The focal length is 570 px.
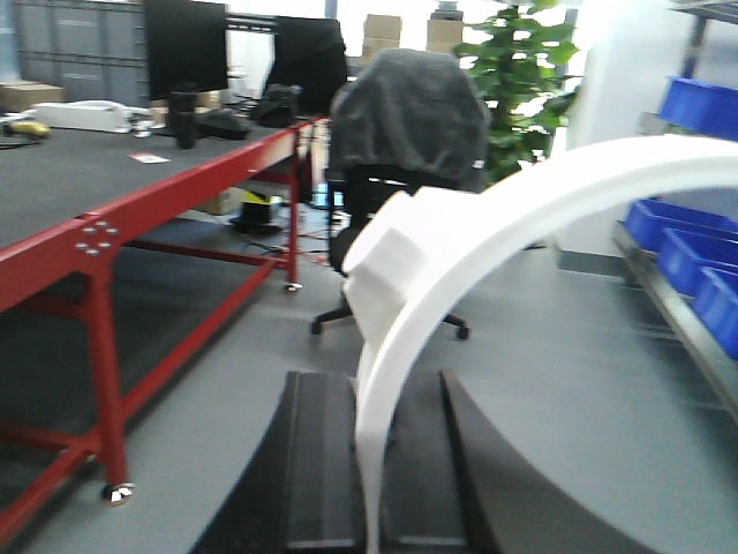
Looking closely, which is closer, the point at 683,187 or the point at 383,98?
the point at 683,187

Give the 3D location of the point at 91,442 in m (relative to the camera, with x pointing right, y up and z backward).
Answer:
(-0.729, -0.486, -1.520)

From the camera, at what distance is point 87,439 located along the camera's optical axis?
1527 mm

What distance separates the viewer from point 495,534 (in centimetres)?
6.2

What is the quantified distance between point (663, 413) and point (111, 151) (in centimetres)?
203.9

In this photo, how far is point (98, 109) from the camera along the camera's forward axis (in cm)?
186.3

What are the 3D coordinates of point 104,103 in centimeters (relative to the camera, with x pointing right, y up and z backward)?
(-89.1, 52.4, -194.6)

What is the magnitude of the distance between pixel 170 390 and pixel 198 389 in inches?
3.72

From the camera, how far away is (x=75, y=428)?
5.626 ft

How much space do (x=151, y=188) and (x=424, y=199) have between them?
1.345 m

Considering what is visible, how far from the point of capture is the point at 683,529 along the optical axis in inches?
62.18

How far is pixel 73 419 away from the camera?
175.9 centimetres

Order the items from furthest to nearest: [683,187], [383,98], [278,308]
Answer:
[278,308] > [383,98] > [683,187]

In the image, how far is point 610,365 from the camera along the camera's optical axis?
2366mm

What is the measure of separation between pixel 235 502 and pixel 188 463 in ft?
5.719

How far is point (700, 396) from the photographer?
7.205ft

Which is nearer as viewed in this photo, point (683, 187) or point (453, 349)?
point (683, 187)

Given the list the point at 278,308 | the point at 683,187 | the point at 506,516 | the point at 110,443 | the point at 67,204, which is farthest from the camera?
the point at 278,308

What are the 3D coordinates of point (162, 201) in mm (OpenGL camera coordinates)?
(-494, 136, -1376)

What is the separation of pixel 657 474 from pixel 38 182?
74.57 inches

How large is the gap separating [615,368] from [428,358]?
764mm

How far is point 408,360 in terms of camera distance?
8.6 centimetres

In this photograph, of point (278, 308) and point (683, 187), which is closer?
point (683, 187)
